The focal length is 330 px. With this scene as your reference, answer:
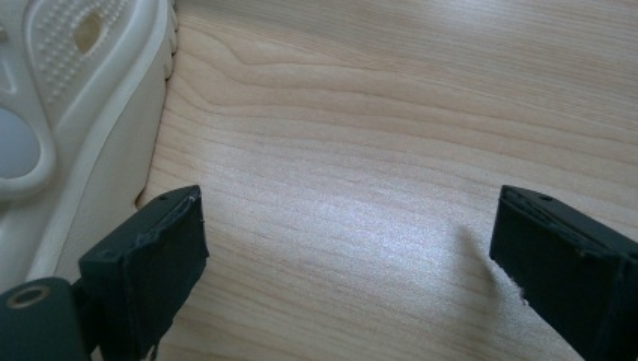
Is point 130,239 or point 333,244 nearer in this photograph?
point 130,239

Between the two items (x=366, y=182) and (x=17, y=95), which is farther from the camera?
(x=366, y=182)

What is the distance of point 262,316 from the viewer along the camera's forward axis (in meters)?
0.106

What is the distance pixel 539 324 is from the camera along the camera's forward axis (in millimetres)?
100

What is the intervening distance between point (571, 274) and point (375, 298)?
0.055m

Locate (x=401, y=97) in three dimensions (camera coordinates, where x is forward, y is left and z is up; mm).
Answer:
(136, -34, 35)

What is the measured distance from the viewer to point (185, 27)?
0.163 meters

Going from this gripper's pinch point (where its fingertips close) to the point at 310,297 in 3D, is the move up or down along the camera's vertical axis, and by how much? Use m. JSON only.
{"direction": "down", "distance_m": 0.032}

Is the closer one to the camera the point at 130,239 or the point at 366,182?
the point at 130,239

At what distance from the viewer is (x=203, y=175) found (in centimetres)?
12.8

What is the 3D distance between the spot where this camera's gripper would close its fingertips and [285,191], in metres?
0.024

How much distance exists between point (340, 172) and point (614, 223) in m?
0.095

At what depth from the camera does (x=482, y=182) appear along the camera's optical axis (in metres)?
0.119

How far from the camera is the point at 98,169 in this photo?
0.103 m

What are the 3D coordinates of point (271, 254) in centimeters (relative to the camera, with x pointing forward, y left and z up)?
(11.4, 1.6, -2.6)

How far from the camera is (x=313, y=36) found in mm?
154

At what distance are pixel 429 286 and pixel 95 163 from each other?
4.46 inches

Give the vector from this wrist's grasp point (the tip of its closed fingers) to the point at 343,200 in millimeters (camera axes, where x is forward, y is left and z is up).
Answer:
(7, 0, -1)

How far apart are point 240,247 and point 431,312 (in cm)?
6.7

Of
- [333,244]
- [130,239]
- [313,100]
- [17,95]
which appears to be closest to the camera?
[130,239]

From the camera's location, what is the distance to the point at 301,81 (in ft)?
0.470

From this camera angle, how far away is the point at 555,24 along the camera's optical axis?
14.6 centimetres

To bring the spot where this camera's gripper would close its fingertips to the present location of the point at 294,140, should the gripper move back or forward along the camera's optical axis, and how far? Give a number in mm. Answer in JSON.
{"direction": "forward", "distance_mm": 19}

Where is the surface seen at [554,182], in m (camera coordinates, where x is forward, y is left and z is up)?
(0.117, -0.085, -0.001)

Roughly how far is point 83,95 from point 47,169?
31 mm

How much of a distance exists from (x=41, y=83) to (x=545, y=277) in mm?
139

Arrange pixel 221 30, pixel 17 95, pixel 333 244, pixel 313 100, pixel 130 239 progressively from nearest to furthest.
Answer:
pixel 130 239 → pixel 17 95 → pixel 333 244 → pixel 313 100 → pixel 221 30
